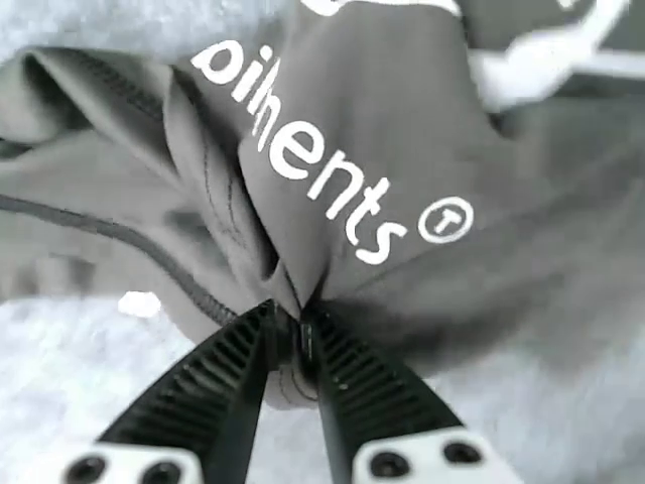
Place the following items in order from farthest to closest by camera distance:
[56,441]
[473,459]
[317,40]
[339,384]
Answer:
[56,441] → [317,40] → [339,384] → [473,459]

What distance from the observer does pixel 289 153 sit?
12.9 centimetres

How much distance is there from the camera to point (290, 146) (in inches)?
5.04

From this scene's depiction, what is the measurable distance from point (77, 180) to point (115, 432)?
3.53 inches

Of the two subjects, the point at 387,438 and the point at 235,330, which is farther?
the point at 235,330

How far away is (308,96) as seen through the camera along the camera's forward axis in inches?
4.85

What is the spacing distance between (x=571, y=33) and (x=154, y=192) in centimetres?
12.9

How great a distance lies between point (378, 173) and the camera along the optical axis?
0.134 m

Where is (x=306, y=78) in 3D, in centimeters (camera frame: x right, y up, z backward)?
(-0.1, 4.2, -12.2)

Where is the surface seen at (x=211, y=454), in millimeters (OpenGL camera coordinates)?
(-17, -37, -77)

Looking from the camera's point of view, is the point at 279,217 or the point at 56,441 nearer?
the point at 279,217

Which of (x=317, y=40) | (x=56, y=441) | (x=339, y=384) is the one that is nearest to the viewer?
(x=339, y=384)

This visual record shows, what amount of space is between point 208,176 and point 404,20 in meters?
0.067

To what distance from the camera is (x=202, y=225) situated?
147 millimetres

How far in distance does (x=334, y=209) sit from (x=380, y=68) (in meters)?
0.041

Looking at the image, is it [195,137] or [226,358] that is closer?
[226,358]

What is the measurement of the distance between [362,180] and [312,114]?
24mm

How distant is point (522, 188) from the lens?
13.4 centimetres

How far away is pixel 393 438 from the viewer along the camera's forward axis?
8.0 cm

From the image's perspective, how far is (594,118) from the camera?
130 millimetres

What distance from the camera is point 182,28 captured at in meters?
0.140

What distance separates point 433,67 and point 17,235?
142 mm

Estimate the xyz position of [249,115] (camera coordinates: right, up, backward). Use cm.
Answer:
(-1.7, 3.4, -13.0)
